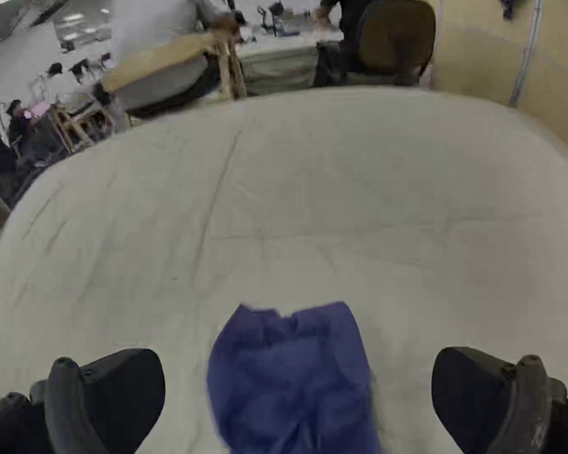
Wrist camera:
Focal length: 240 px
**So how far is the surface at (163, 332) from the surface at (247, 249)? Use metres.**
0.126 metres.

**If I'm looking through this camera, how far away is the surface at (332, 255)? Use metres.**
0.238 metres.

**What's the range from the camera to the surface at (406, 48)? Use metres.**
0.778 metres.

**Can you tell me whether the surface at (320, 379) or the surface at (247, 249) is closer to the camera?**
The surface at (320, 379).

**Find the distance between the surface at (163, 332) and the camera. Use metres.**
0.205 metres.

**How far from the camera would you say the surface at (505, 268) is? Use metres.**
0.188 metres.

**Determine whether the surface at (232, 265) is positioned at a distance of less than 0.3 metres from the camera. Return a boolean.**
True

